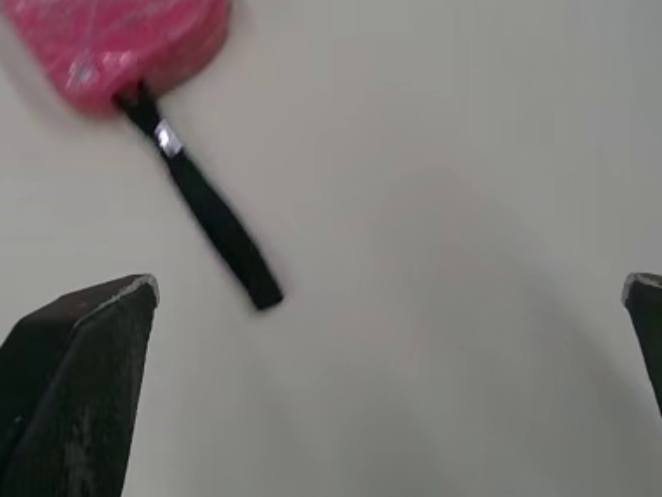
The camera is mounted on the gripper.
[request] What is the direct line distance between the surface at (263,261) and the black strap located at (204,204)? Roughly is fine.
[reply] 21 mm
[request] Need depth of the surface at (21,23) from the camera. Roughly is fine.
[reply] 171 mm
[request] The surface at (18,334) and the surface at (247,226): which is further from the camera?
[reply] the surface at (247,226)
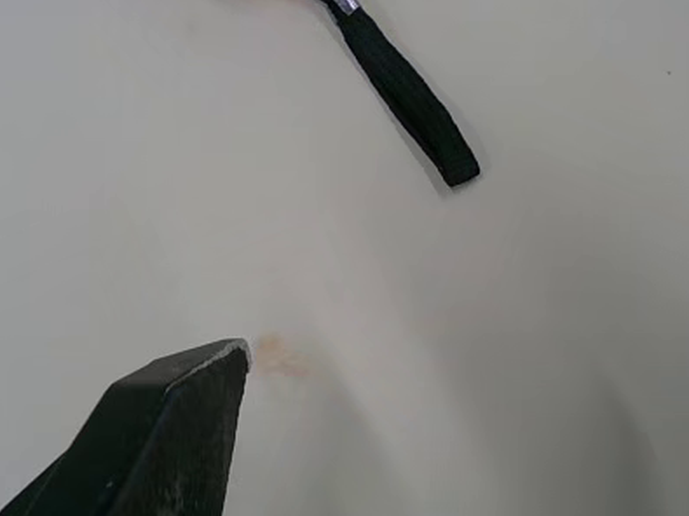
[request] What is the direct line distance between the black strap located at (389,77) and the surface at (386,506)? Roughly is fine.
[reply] 89 mm
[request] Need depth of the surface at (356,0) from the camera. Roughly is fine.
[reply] 157 mm
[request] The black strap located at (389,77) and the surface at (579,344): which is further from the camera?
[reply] the black strap located at (389,77)
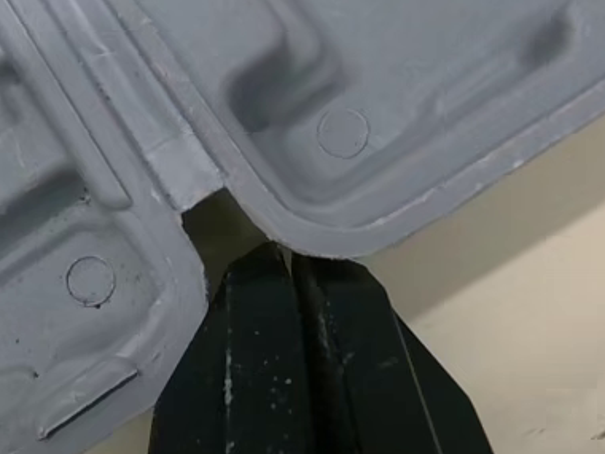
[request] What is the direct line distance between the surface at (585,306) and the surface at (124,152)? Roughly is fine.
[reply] 81 mm
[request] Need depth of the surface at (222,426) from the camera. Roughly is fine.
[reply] 61 mm
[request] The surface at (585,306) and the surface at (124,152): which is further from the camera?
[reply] the surface at (585,306)
